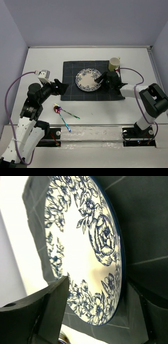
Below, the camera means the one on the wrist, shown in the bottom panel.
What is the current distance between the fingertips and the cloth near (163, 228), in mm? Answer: 81 mm
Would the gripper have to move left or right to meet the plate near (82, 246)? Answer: left
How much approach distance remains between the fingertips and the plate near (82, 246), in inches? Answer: 2.6 in
